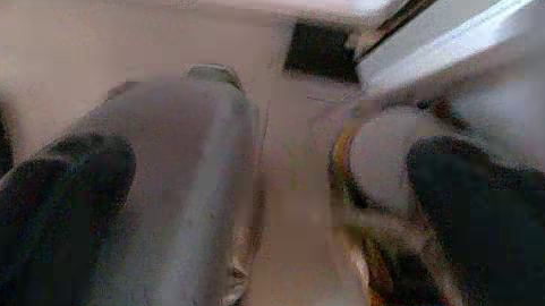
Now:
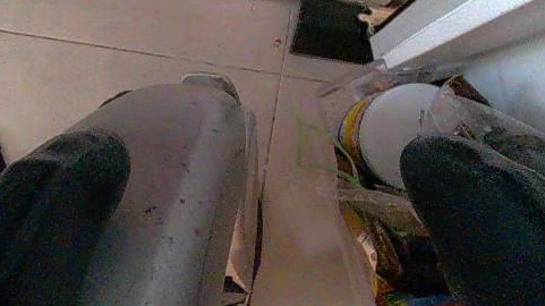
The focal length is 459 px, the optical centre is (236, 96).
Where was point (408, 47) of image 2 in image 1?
[396, 72]
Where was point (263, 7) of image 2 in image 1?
[258, 29]
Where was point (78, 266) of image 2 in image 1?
on the gripper
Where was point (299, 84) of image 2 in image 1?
[291, 103]
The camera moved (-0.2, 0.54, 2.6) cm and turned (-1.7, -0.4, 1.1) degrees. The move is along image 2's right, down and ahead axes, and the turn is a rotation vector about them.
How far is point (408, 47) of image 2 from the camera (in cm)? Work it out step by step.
Match in image 1: (396, 72)
Lens distortion: small
Without the rotation = (396, 72) rotated by (1.7, 0.4, -1.1) degrees = (399, 55)
Disparity in x = 399 − 408 = -9 px, too small to triangulate
Estimated depth ≈ 37.9 cm
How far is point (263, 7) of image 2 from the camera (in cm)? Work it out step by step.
Match in image 1: (258, 29)
Lens distortion: small
Without the rotation = (258, 29) rotated by (1.7, 0.4, -1.1) degrees = (260, 15)
Disparity in y = 15 − 7 = 8 px, too small to triangulate
Estimated depth ≈ 54.9 cm
